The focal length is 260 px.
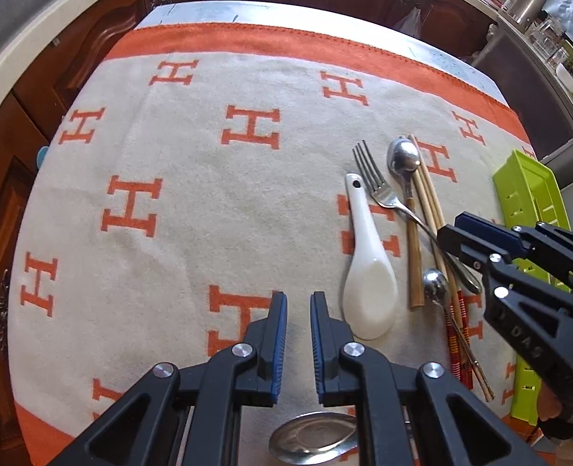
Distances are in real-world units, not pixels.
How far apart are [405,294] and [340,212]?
77 mm

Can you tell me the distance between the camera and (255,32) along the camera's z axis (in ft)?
0.813

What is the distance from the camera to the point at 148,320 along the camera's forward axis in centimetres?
14.3

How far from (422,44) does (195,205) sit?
45.6cm

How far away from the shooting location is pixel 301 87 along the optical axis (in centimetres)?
22.2

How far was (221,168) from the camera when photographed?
183mm

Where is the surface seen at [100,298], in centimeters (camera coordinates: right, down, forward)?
(-12.7, 4.5, 14.1)

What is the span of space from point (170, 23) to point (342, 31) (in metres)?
0.246

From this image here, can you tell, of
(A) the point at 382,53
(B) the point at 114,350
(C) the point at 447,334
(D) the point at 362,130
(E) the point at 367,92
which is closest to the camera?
(B) the point at 114,350

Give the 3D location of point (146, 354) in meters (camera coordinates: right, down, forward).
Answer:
(-0.090, 0.077, 0.136)

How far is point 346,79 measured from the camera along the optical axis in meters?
0.237

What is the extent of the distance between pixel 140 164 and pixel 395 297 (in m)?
0.209

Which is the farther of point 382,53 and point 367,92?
point 382,53

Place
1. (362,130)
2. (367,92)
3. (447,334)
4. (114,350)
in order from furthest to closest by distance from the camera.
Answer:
(367,92) > (362,130) > (447,334) > (114,350)

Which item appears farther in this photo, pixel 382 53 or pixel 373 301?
pixel 382 53

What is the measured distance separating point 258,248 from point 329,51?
9.79 inches

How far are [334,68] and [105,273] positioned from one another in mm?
288

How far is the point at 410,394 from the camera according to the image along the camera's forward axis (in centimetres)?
6.1

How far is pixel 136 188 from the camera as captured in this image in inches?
6.65

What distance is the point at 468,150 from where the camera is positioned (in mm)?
236

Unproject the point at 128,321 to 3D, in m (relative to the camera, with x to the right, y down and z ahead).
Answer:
(-0.104, 0.058, 0.140)

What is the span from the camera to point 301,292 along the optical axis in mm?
163

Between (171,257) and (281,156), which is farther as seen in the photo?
(281,156)
